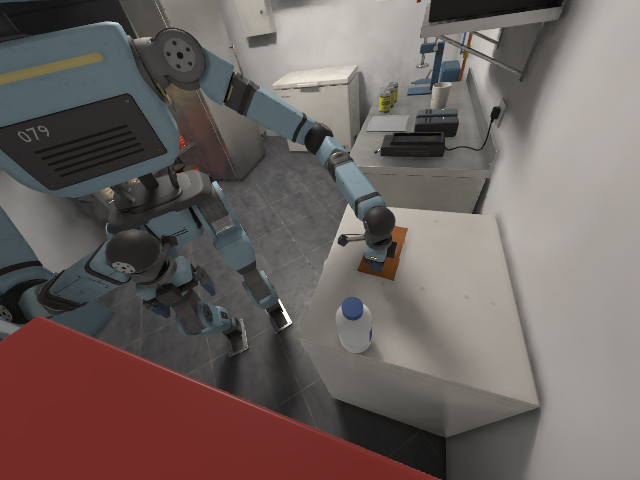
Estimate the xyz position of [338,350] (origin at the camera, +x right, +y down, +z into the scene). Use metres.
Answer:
(0.049, 0.294, 0.627)

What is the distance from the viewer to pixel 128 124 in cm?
57.7

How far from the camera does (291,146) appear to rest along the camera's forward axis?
3222mm

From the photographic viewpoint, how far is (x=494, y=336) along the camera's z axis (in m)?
0.585

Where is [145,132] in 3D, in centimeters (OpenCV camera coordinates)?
(-44.6, -27.5, 60.2)

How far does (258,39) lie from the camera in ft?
9.638

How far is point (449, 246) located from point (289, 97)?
2.709 m

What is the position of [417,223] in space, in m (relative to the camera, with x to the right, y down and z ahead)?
(0.366, -0.062, 0.884)

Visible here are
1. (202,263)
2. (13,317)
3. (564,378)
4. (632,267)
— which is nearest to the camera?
(632,267)

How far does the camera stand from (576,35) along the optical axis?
539 millimetres

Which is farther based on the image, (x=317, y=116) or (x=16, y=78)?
(x=317, y=116)

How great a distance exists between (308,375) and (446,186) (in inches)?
48.90

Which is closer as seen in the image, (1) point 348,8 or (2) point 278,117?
(2) point 278,117

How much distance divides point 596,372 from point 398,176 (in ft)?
2.924

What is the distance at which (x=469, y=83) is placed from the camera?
5.120 feet

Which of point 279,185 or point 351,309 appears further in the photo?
point 279,185

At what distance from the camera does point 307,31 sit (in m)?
2.728

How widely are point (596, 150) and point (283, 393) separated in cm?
152.7

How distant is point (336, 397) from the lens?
1.209 meters

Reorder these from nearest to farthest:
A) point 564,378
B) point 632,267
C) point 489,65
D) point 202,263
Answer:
point 632,267 < point 564,378 < point 489,65 < point 202,263

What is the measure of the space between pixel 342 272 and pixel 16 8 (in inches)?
39.43

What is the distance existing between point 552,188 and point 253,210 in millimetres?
2356

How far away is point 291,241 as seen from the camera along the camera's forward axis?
6.971 feet
